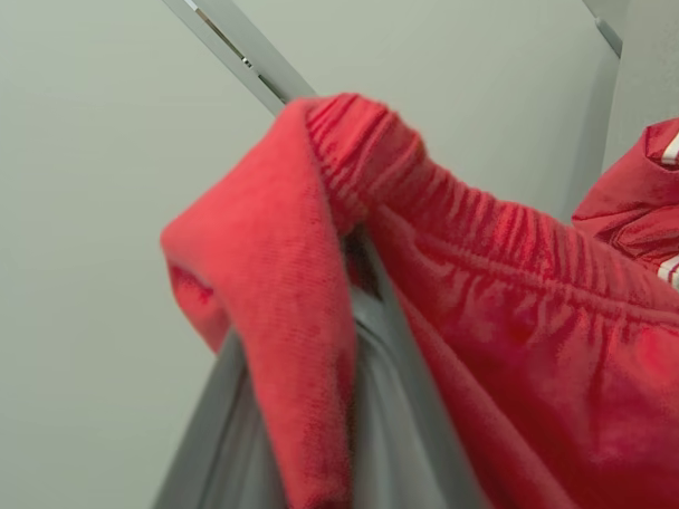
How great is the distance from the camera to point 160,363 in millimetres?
544

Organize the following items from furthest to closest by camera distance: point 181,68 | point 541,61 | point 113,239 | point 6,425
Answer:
point 541,61
point 181,68
point 113,239
point 6,425

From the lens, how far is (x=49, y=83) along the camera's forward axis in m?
0.506

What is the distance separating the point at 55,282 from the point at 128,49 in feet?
0.886

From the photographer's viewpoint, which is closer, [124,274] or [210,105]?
[124,274]

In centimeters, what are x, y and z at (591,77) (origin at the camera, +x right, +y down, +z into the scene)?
(60.4, -42.5, 128.8)

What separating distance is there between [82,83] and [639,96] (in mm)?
733

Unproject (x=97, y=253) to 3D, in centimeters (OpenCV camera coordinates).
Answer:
(-23.5, 0.0, 51.7)

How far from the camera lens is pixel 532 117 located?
3.571 feet

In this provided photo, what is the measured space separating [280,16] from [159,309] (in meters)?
0.442

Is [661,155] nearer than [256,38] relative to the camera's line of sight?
Yes

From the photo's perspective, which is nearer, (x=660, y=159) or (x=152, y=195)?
(x=660, y=159)

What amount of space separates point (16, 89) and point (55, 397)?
0.289 meters

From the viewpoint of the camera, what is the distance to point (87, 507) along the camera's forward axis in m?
0.481

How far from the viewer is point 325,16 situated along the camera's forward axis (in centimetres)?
78.4

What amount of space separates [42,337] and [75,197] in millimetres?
135

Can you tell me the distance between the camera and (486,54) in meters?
1.034

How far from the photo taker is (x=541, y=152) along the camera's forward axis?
108.1 centimetres

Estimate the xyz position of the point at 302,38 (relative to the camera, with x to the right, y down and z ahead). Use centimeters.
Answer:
(-5.2, -31.0, 74.6)

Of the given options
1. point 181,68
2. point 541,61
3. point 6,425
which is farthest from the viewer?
point 541,61

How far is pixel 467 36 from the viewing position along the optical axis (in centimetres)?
100.8

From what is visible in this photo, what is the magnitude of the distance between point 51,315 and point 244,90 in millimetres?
353

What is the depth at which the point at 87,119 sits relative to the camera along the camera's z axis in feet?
1.727
